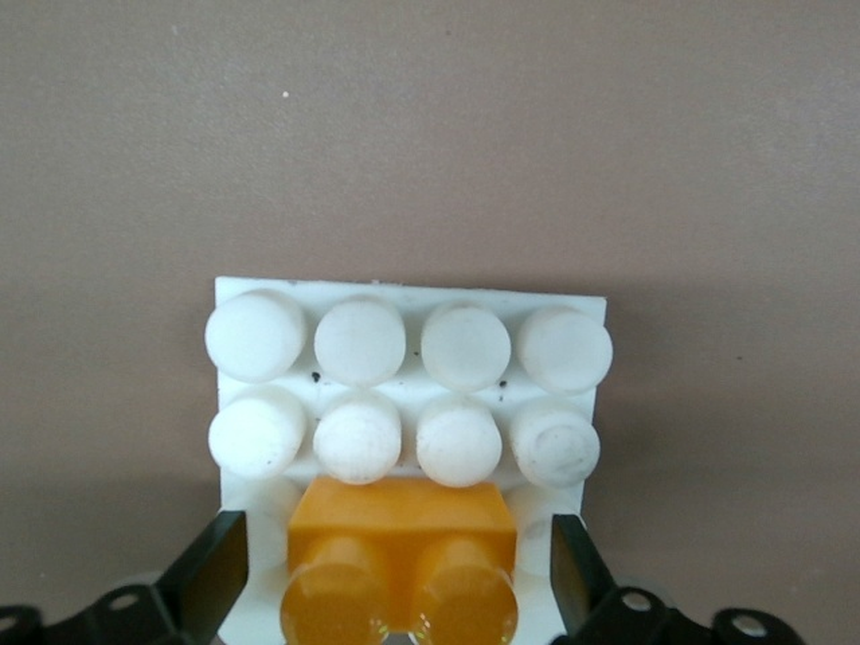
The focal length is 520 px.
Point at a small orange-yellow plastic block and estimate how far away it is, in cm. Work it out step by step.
Position in the image: (390, 554)
Edge pixels: (288, 561), (513, 561)
Size in the image = 513 − 288 = 225 px
Real size ≈ 6.2 cm
Distance = focal length × real size ÷ size in the image = 520 × 6.2 ÷ 225 = 14.3 cm
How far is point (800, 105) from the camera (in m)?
0.169
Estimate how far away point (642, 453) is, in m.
0.191
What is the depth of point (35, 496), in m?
0.183
